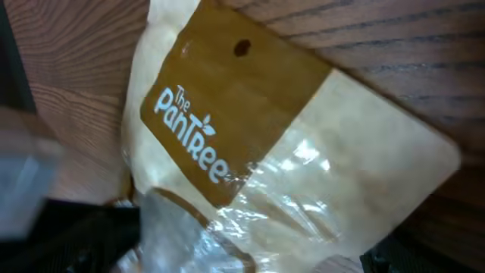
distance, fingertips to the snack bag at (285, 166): 0.029 m.
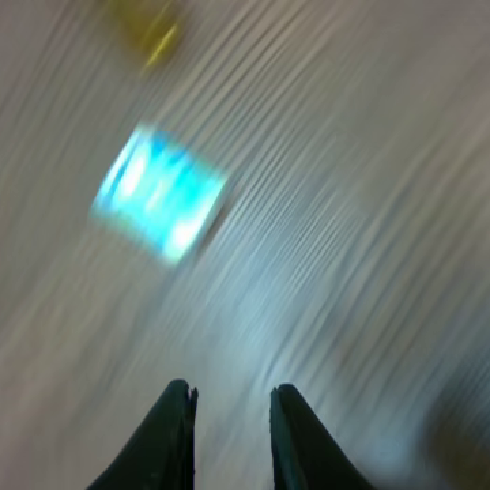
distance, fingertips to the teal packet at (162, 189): 0.237 m.
